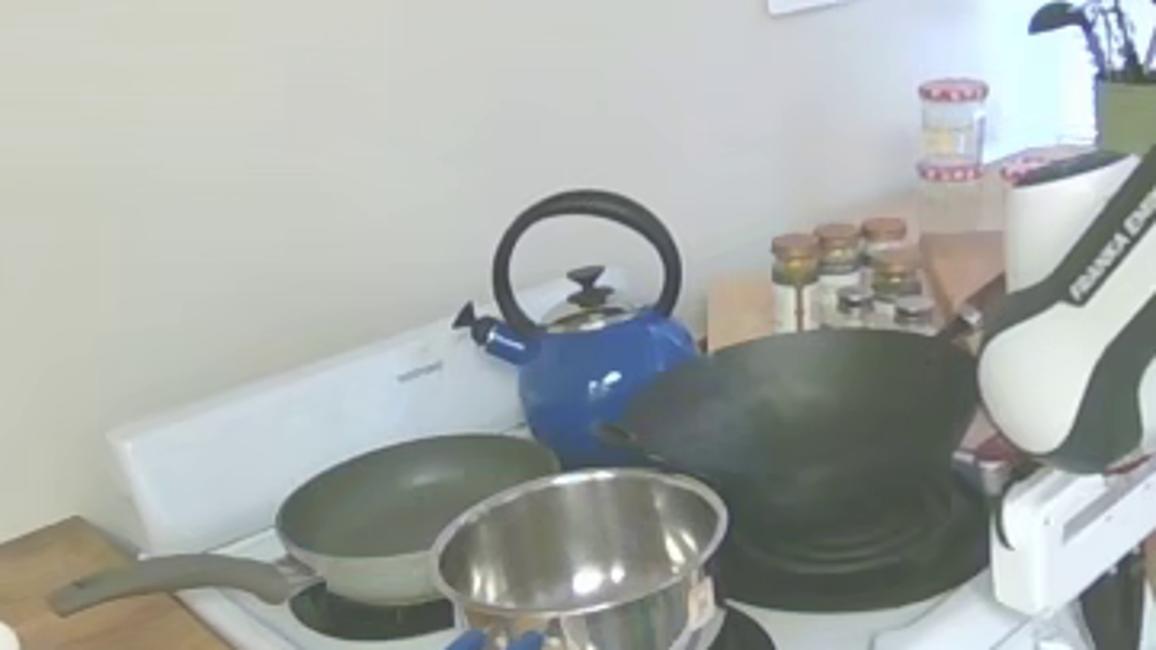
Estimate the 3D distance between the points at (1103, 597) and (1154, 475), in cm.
8.4
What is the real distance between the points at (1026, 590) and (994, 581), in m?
0.023
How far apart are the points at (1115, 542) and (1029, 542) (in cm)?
8.8
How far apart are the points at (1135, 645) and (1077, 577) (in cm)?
10.6
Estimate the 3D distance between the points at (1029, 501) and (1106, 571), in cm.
10.3
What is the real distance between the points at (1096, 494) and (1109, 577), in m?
0.066
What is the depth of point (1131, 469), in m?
0.759
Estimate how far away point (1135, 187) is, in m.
0.546
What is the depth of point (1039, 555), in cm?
73.1
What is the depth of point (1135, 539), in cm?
79.7
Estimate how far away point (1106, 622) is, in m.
0.814
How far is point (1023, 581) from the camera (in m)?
0.737
